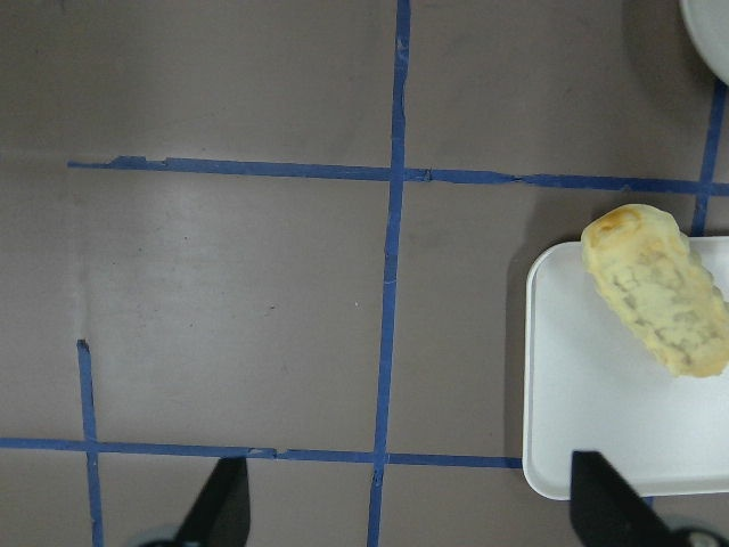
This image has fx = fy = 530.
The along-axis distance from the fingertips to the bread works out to 8.3 inches.
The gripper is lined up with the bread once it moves 7.2 inches right and 1.2 inches up.
